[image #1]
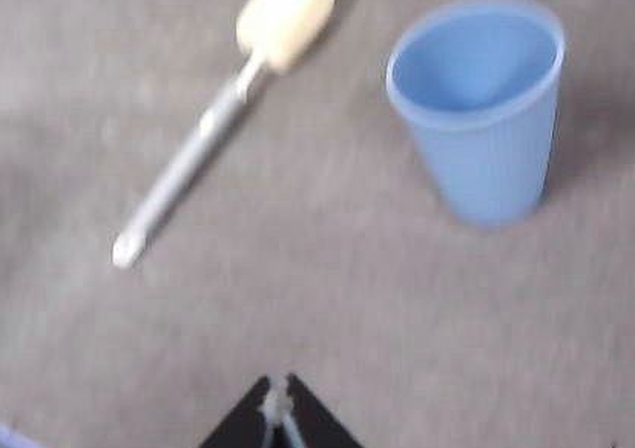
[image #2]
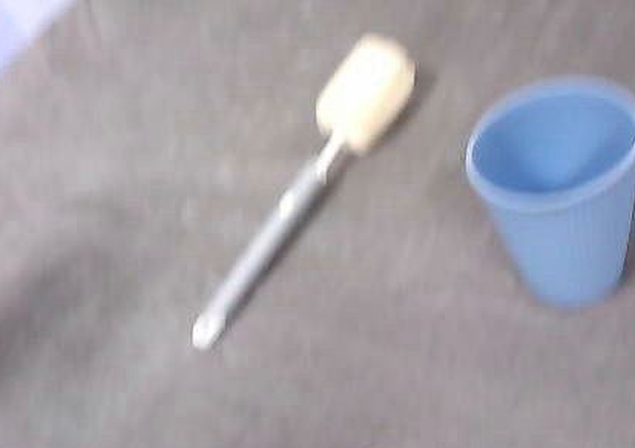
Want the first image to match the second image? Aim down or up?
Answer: Up.
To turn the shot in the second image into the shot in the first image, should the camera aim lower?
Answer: Yes.
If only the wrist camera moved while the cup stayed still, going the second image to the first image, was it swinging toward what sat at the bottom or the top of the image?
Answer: The bottom.
